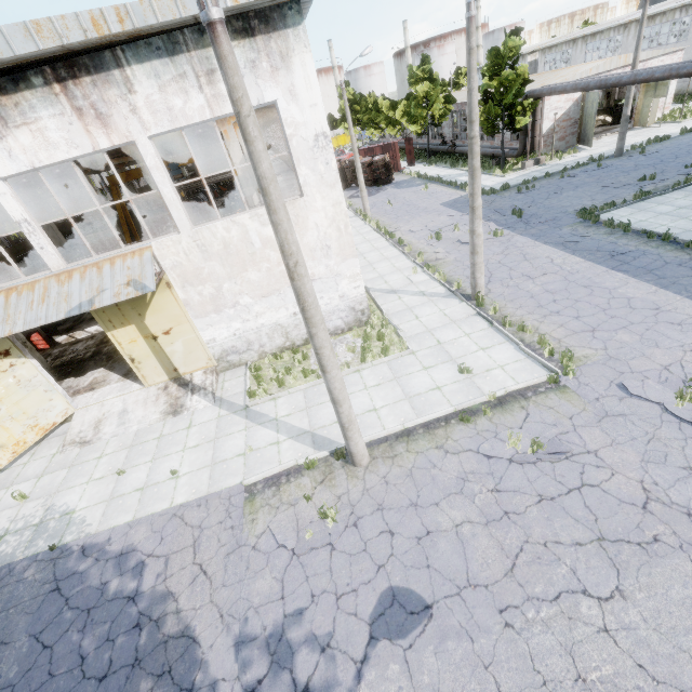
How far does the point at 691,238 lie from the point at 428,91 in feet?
106

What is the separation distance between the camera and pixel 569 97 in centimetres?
2873

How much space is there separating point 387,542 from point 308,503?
2.09 meters

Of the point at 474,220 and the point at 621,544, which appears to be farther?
the point at 474,220

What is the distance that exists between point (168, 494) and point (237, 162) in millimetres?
12395

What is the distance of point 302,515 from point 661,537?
6.87 meters

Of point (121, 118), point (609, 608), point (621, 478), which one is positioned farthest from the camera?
point (121, 118)

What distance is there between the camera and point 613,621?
537 cm

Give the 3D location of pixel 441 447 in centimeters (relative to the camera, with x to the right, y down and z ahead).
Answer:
(240, 253, 866)

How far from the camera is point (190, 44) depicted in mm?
8844

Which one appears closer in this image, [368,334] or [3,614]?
[3,614]

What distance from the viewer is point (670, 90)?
30.2 meters

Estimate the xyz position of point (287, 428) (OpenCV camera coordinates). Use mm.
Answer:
(-1783, 2503, 10469)

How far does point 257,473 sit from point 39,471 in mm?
8168

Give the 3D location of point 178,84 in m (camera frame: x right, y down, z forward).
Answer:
(-4.44, -6.93, 9.19)

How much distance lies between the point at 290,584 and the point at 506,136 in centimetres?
4090

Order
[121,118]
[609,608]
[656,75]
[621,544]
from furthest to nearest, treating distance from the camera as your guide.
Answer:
1. [656,75]
2. [121,118]
3. [621,544]
4. [609,608]

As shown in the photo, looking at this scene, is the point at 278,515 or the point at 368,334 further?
the point at 368,334

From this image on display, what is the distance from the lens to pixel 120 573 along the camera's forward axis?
26.0 feet

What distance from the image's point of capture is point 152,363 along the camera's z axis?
42.9ft

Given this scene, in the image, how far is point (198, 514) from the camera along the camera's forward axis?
8.73 metres

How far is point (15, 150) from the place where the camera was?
9.16m

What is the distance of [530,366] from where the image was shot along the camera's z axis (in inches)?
402
